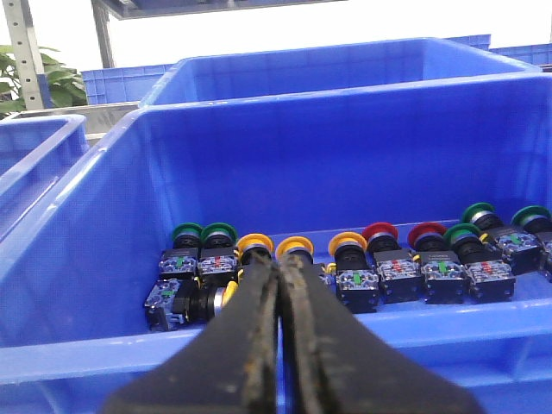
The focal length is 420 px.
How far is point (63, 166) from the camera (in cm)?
35.6
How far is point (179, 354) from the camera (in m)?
0.071
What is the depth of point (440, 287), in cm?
36.8
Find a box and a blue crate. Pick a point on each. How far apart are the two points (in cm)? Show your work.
Box: pixel (40, 148), depth ≈ 33.6 cm
Blue crate: pixel (390, 62), depth ≈ 72.6 cm
Difference across the image ≈ 42.2 cm
Depth difference = 72.6 − 33.6 = 39.0 cm
Total distance = √(difference across the image² + depth difference²) = √(42.2² + 39.0²) = 57.5 cm
